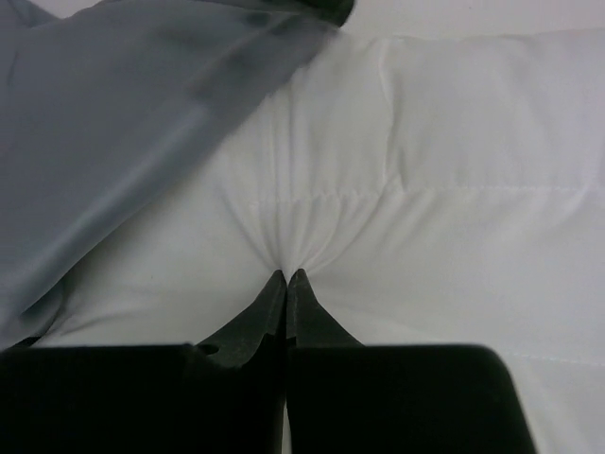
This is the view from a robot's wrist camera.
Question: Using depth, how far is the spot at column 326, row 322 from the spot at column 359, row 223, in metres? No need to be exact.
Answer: 0.14

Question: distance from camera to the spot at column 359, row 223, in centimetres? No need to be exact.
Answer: 22

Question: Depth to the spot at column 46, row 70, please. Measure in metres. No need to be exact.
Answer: 0.24

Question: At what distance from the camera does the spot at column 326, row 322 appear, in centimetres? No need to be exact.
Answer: 9

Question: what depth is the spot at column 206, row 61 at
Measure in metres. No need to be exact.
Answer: 0.22

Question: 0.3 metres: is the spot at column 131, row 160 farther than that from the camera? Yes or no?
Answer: No

